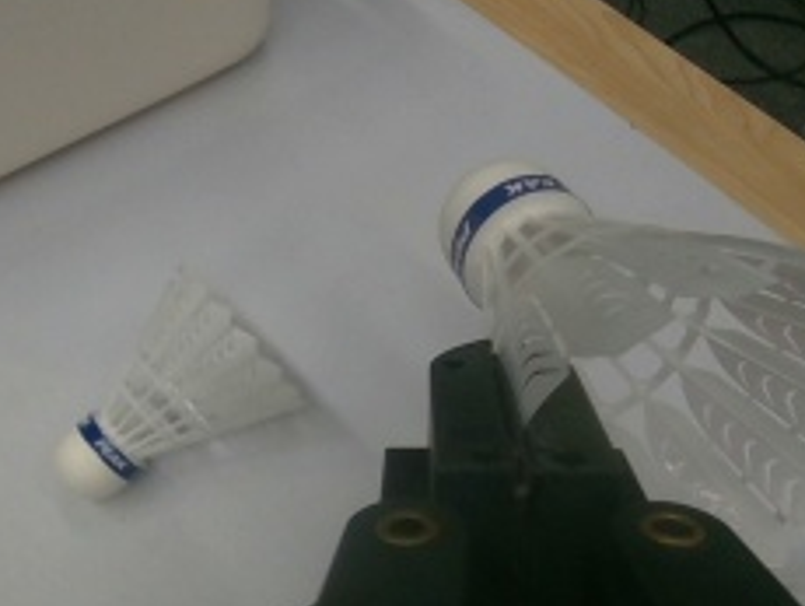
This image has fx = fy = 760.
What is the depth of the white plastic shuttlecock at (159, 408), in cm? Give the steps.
True span ≈ 7.8 cm
Edges: (70, 485), (248, 333)
Span in pixels = √((248 - 70)² + (485 - 333)²) = 234 px
Distance from the camera = focal length · true span / span in pixels = 760 · 7.8 / 234 = 25.3 cm
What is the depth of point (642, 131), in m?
0.42
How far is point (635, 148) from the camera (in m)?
0.38
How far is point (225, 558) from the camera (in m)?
0.26
